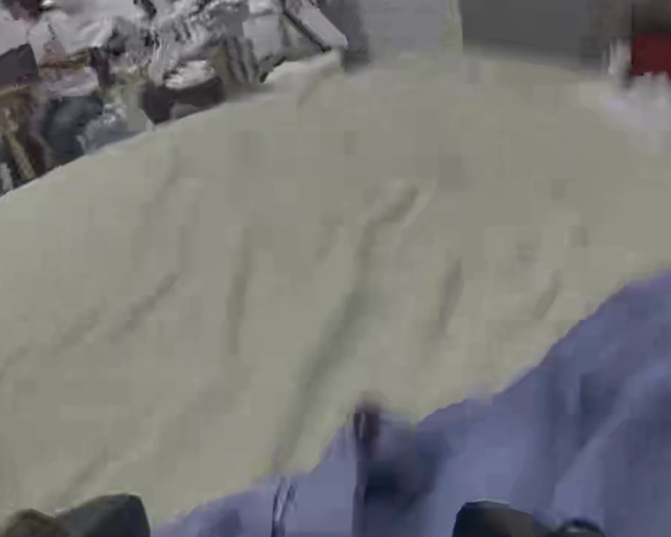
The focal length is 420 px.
(1) Point column 238, row 134 — depth? Use inches. Tell me briefly.
Solution: Depth: 25 inches.
(2) Looking at this photo, what's the depth of point column 23, row 356? Use inches. Tell me briefly.
Solution: That's 10 inches.
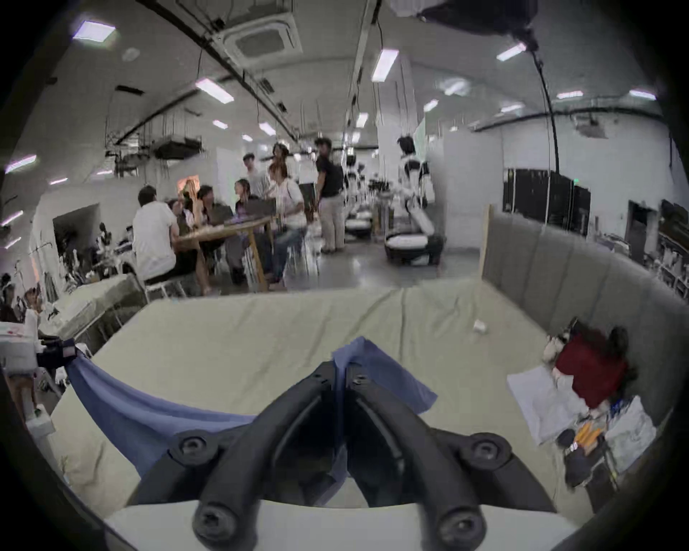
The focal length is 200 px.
(3) Point column 234, row 137 — depth? Use inches. Tell me briefly.
Solution: Depth: 216 inches.
(4) Looking at this photo, what's the depth of point column 249, row 331? Use inches. Tell me briefly.
Solution: That's 27 inches.
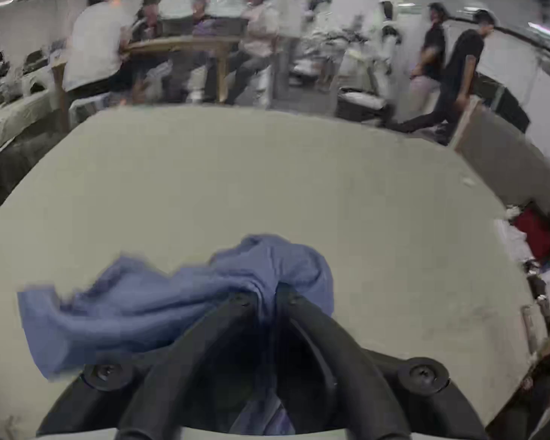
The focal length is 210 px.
(5) Point column 253, row 148 — depth? Use inches. Tell me briefly.
Solution: Depth: 23 inches.
(6) Looking at this photo, what's the depth of point column 131, row 209? Use inches. Tell me briefly.
Solution: That's 15 inches.
